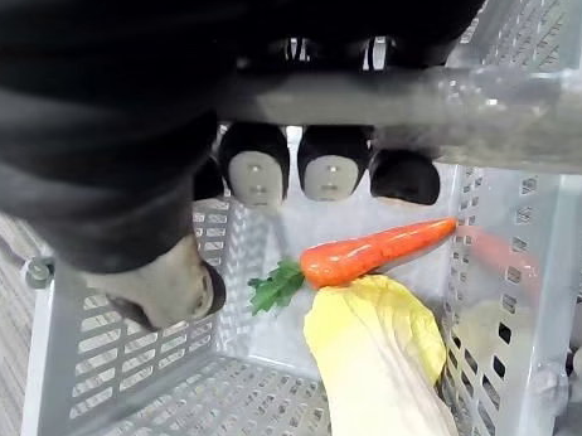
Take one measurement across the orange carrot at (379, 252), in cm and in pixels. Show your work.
Actual size ≈ 12.5 cm
Edge pixels: (302, 271), (442, 238)
Size in pixels = √((442 - 302)² + (271 - 238)²) = 144 px
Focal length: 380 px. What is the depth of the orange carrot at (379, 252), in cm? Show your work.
Depth = focal length · actual size / size in pixels = 380 · 12.5 / 144 = 33.0 cm
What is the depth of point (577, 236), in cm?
15.6
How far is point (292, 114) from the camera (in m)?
0.090
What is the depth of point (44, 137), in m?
0.054
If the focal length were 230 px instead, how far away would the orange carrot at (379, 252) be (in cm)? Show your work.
Depth = focal length · actual size / size in pixels = 230 · 12.5 / 144 = 20.0 cm
